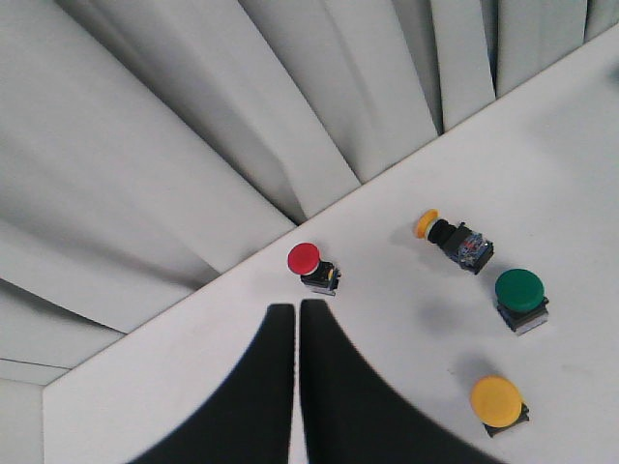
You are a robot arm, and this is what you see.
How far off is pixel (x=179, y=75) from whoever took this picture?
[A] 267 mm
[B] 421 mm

[B] 421 mm

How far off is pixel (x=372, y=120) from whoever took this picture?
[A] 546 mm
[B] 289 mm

[A] 546 mm

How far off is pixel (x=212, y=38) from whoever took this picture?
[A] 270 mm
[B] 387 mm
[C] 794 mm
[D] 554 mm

[B] 387 mm

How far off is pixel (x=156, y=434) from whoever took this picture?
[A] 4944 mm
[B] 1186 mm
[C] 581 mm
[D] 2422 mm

[C] 581 mm

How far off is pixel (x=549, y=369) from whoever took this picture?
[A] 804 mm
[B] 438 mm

[B] 438 mm

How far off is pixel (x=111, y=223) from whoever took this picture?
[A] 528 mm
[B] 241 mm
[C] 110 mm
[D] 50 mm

[A] 528 mm

